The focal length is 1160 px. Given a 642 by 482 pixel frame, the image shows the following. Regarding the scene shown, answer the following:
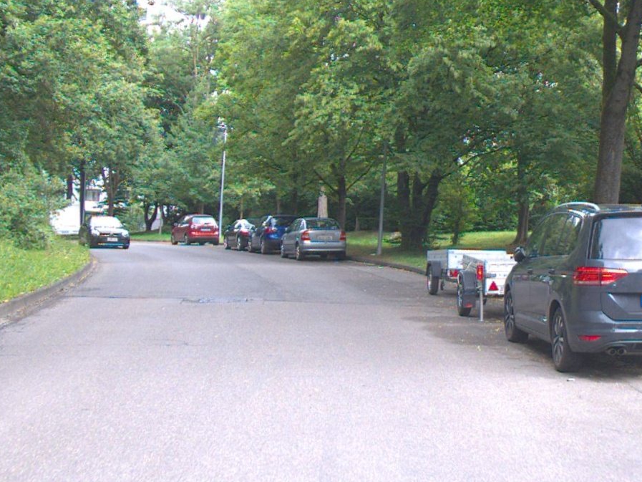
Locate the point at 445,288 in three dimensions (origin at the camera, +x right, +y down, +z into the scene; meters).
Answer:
(2.65, 0.95, 24.42)

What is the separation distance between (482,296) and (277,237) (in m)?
29.2

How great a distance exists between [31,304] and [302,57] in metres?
26.2

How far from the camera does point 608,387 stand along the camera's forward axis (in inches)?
408

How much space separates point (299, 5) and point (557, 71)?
385 inches

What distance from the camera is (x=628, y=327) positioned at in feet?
34.9

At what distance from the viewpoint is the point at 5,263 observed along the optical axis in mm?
22512

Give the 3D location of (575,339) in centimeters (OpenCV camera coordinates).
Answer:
(247, 91, 1107)

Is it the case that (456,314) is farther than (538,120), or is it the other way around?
(538,120)

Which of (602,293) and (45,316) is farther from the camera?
(45,316)

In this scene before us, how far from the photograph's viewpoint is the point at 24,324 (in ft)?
53.3

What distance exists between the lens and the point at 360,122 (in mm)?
35659

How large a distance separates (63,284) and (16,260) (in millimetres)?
2265

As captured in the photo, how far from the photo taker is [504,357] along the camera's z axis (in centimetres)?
1243

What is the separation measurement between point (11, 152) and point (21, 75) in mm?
2556

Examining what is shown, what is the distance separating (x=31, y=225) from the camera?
2937cm

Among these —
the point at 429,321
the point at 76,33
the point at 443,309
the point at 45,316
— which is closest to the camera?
the point at 429,321

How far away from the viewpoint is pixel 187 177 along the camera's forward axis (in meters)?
71.9

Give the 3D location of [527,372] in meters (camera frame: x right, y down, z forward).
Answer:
(2.01, 1.23, 11.19)

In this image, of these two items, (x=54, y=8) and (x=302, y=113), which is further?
(x=302, y=113)

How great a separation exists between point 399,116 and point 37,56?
10.7 metres

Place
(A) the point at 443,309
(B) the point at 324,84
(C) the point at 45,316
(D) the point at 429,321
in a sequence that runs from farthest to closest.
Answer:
(B) the point at 324,84 → (A) the point at 443,309 → (C) the point at 45,316 → (D) the point at 429,321

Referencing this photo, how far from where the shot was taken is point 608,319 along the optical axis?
1071 cm
